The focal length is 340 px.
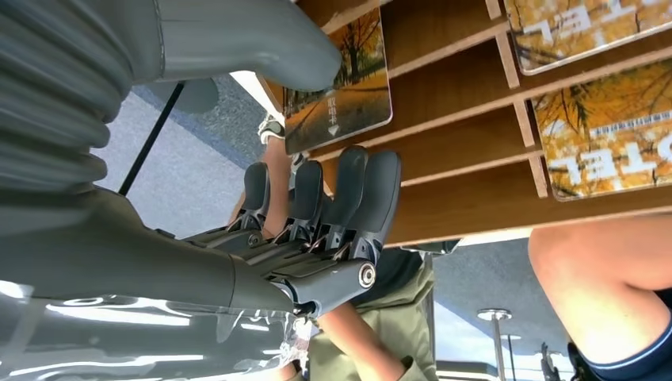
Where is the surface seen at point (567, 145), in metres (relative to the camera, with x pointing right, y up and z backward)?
(0.083, 0.018, -0.121)

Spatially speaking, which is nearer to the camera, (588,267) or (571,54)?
(571,54)

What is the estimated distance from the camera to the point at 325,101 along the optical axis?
0.139 m

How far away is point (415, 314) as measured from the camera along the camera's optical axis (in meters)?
0.738

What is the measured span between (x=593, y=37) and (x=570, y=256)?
330mm

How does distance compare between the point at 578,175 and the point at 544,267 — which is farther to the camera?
the point at 544,267

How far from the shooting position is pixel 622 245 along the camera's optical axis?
33.6cm

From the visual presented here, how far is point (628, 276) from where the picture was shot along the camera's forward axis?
333 millimetres

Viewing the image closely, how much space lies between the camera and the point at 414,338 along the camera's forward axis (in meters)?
0.725

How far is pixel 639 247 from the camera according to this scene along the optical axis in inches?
13.07

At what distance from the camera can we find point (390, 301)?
2.409ft

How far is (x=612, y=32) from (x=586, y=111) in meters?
0.037

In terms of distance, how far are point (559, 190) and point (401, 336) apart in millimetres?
675

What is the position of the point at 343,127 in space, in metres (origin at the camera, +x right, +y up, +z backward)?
(0.003, 0.026, -0.134)

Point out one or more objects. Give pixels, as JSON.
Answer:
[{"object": "wooden card tray", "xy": [467, 119]}]

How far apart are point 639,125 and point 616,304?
32.0 cm

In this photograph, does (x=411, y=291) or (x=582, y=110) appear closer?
(x=582, y=110)

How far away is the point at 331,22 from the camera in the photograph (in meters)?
0.123
